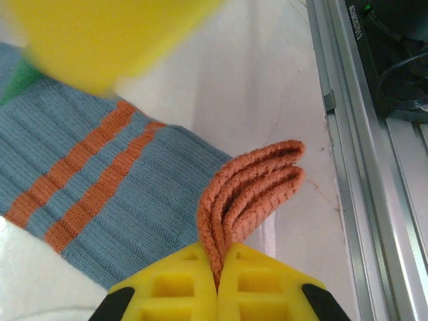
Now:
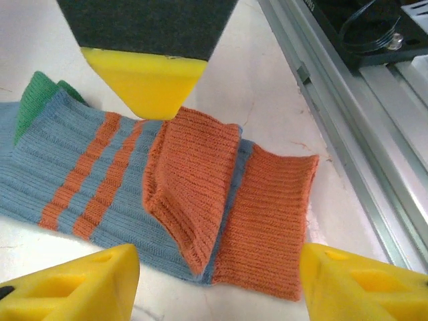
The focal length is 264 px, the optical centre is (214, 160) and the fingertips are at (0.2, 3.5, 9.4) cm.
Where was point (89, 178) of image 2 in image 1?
[79, 176]
